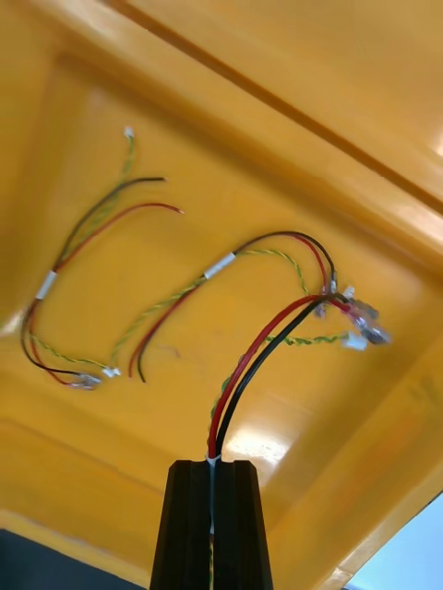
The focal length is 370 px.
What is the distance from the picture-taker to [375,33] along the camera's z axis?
0.196 meters

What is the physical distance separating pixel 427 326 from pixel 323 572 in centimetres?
18.7

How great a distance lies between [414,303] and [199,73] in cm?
19.8

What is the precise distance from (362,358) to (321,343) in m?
0.032

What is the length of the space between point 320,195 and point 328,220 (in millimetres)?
19

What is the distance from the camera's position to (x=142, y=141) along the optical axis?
0.219 metres

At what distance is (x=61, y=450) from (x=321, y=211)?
272 mm

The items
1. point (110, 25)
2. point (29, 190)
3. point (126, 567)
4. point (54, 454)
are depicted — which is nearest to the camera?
point (110, 25)

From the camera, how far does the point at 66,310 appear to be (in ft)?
0.851

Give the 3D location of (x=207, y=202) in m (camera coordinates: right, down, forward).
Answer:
(-0.004, -0.058, 0.229)

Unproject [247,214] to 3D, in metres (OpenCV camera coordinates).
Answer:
(0.022, -0.051, 0.231)

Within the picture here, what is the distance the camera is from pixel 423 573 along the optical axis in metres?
0.333

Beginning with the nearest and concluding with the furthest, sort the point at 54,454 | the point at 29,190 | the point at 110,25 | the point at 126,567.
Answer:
the point at 110,25, the point at 29,190, the point at 126,567, the point at 54,454

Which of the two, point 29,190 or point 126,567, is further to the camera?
point 126,567

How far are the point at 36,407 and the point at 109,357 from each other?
0.079 metres

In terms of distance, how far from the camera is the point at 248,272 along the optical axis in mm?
243

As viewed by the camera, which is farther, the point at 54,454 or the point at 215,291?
the point at 54,454

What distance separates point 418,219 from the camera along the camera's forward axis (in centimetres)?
16.6

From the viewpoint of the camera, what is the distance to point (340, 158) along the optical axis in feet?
0.524

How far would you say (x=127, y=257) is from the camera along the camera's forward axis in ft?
0.800

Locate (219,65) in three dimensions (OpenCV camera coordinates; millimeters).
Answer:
(2, -96, 152)

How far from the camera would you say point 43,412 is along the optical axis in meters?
0.289
